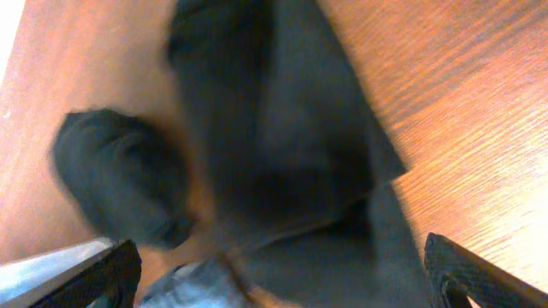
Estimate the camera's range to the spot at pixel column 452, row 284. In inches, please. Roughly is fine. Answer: 3 inches
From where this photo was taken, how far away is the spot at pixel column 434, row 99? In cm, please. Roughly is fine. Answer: 15 centimeters
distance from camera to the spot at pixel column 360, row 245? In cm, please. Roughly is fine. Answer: 15 centimeters
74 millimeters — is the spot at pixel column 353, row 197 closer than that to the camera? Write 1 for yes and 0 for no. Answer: 0
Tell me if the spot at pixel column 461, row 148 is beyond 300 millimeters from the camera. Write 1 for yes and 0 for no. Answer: 0
